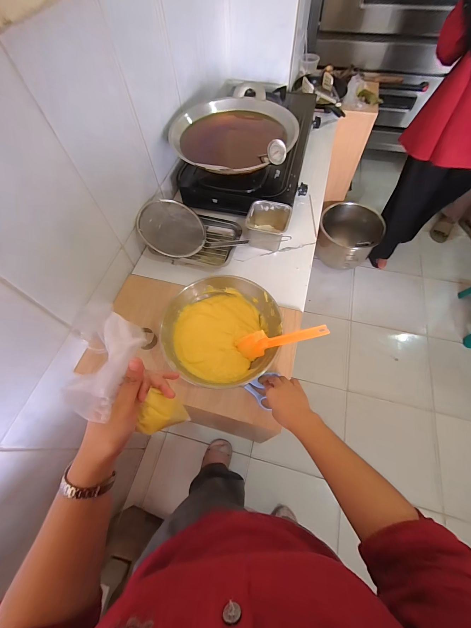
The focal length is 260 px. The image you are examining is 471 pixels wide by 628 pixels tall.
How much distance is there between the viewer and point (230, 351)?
1.913 feet

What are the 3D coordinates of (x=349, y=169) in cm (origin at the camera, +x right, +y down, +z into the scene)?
(56.3, -71.4, 127.0)

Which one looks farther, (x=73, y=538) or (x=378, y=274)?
(x=378, y=274)

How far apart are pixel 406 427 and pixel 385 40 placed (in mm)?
2658

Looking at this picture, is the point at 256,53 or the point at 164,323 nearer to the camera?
the point at 164,323

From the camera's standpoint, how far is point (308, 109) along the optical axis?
3.145 feet

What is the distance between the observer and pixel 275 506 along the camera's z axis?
1.034 meters

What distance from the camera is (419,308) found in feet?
4.885

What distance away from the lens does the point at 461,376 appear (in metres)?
1.278

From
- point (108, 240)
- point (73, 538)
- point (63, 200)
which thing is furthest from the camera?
point (108, 240)

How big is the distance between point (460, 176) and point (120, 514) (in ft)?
6.475

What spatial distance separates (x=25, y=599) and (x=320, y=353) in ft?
4.469

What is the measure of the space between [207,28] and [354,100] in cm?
63.9

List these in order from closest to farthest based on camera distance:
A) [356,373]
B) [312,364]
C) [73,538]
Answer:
[73,538] < [356,373] < [312,364]

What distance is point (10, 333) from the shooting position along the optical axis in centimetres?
44.6

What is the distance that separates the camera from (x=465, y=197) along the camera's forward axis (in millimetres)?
1505

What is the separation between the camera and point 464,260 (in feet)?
5.235

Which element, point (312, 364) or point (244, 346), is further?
point (312, 364)

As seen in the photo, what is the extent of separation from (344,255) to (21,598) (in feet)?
5.043

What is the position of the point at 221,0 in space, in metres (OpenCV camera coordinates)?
(-0.047, -1.075, 0.879)

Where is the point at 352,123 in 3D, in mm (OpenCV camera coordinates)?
(504, -823, 1110)

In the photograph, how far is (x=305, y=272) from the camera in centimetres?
73.8

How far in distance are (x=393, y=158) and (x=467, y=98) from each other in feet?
3.848
